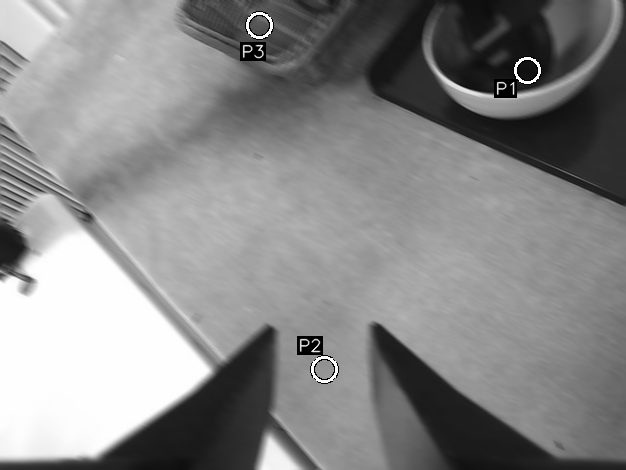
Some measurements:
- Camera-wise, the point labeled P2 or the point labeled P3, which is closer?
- The point labeled P2.
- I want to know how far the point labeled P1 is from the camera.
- 0.300 metres.
